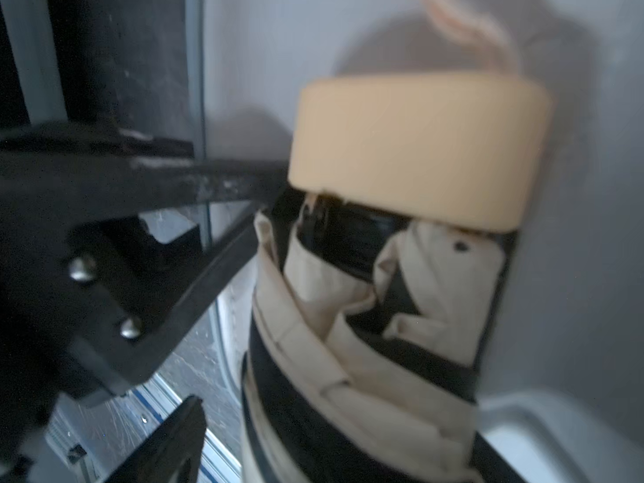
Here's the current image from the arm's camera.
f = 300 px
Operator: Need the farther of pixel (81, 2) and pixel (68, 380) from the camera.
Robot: Pixel (81, 2)
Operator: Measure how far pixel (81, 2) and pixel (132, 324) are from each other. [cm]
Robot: 15.3 centimeters
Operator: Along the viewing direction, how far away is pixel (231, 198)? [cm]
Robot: 9.3 centimeters
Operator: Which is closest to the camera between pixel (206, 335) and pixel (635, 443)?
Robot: Pixel (635, 443)
